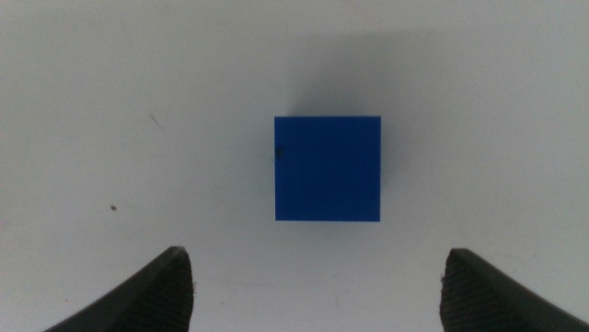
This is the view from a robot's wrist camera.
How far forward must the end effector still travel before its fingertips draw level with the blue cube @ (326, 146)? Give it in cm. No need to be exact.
8 cm.

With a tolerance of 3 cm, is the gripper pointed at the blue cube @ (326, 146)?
Yes.

